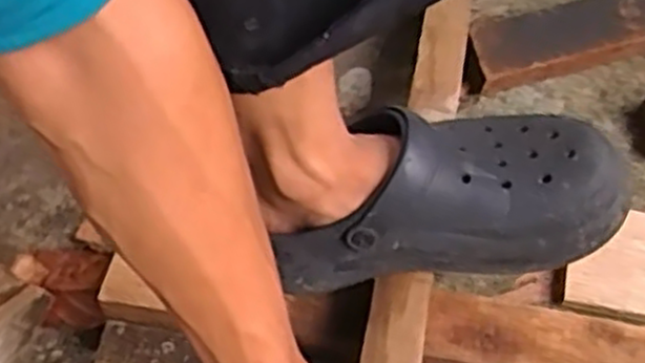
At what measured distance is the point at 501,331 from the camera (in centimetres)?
61.7

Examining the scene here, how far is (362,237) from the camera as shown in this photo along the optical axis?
52.6 centimetres

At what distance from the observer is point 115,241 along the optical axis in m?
0.36

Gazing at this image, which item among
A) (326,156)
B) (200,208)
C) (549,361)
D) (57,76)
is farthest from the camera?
(549,361)

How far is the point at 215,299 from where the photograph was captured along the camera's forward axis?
36.4cm

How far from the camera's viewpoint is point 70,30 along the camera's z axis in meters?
0.29

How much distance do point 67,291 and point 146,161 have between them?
440mm

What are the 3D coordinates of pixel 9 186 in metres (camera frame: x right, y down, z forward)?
(-0.288, 0.005, 0.770)

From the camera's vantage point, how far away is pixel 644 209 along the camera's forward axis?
0.74 metres

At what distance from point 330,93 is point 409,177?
8.4 cm

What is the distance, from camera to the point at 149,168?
325mm

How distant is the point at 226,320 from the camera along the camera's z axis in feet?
1.21

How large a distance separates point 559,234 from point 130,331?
1.128ft

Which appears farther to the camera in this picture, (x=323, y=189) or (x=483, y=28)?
(x=483, y=28)

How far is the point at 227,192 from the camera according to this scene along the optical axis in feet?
1.12

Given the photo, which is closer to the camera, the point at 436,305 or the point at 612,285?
the point at 436,305

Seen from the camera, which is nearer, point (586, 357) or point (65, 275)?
point (586, 357)

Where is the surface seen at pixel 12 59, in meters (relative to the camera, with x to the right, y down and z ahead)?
(-0.110, -0.043, 0.298)

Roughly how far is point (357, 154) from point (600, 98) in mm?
386

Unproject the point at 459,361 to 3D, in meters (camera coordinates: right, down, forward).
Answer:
(0.105, 0.138, 0.606)

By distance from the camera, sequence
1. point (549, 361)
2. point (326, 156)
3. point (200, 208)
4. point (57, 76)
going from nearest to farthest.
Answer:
point (57, 76), point (200, 208), point (326, 156), point (549, 361)

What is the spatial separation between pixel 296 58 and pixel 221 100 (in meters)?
0.09

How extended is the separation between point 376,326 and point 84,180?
0.27 meters
